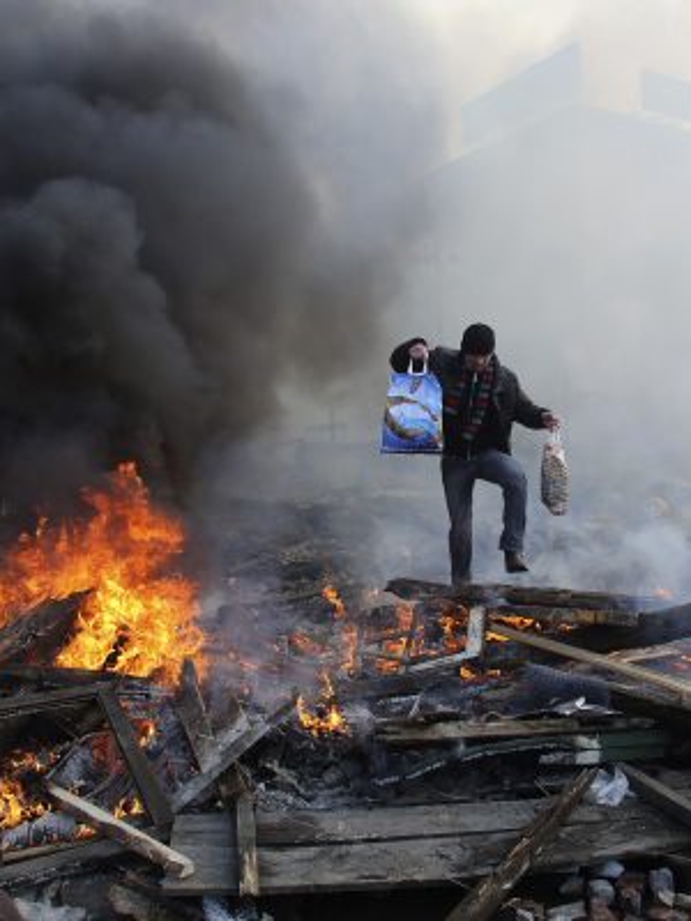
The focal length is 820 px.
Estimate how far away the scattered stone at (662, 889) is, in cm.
322.8
